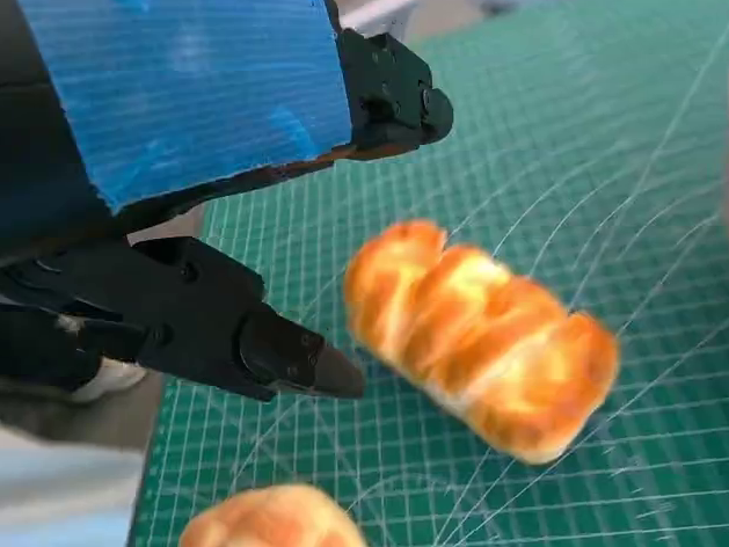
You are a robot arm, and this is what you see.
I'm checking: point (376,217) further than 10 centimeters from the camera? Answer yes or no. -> Yes.
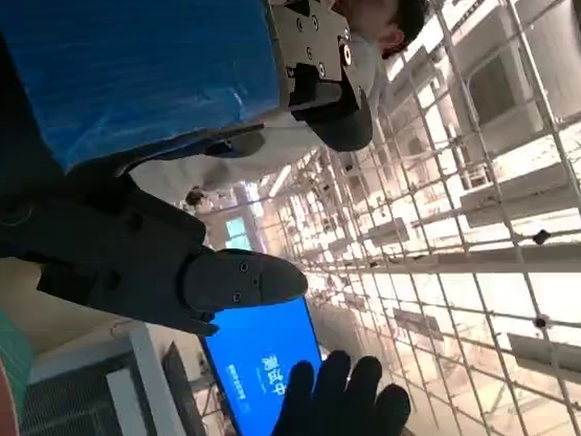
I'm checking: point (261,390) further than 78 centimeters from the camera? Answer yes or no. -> Yes.
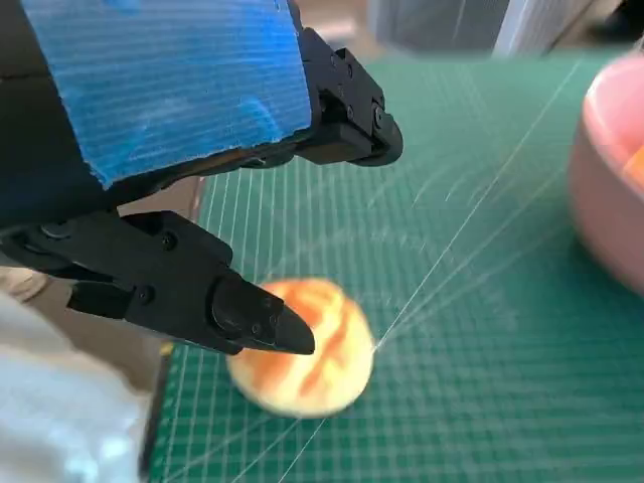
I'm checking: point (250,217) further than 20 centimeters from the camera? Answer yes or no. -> Yes.
